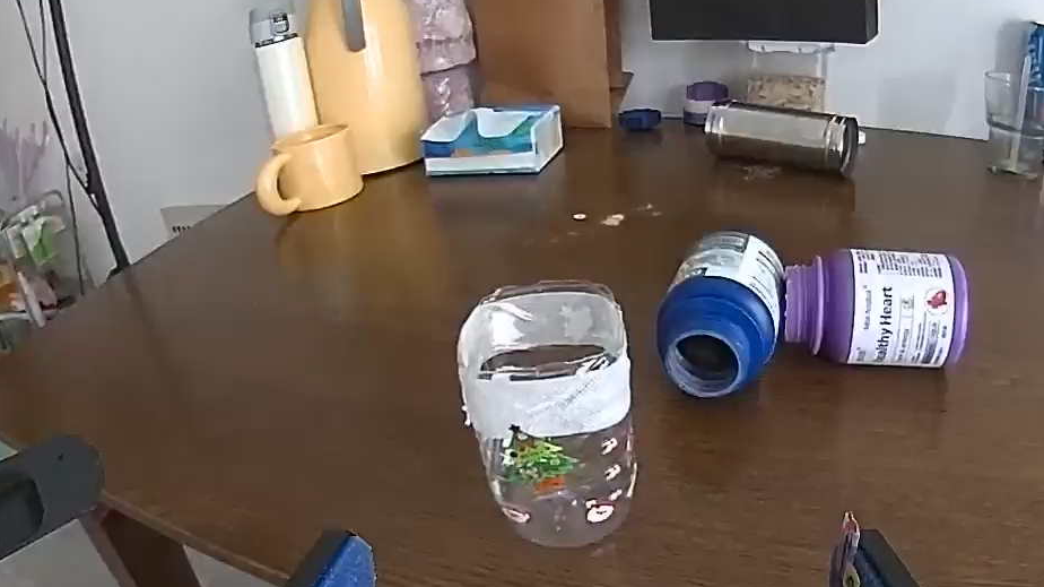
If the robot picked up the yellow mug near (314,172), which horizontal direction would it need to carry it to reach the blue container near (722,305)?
Right.
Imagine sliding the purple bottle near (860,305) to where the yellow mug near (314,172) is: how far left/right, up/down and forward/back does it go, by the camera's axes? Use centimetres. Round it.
Left 46 centimeters, up 17 centimeters, forward 35 centimeters.
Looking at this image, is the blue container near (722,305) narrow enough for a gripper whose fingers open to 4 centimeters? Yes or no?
No.
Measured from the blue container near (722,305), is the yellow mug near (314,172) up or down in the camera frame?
Up.
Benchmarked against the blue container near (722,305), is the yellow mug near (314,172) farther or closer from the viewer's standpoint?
Farther.
